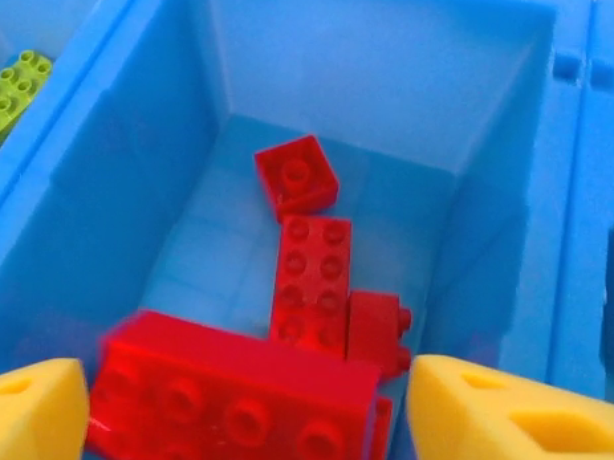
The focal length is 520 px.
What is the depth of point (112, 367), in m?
0.13
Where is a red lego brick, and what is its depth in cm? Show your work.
Position in the image: (295, 172)
Edge pixels: (285, 144), (312, 212)
Size in pixels = √((312 - 285)² + (212 - 144)²) = 73 px
Physical size ≈ 3.6 cm
Distance from the camera = focal length × physical size / size in pixels = 520 × 3.6 / 73 = 25.6 cm
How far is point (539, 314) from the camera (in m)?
0.13
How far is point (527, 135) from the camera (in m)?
0.16
